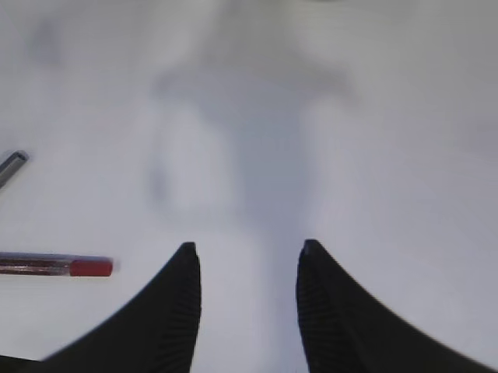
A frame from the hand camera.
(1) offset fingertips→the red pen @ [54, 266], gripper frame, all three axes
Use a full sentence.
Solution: The arm brings its fingertips to the red pen @ [54, 266] by translating the gripper 16.3 cm to the left, 13.9 cm down and 17.3 cm forward.
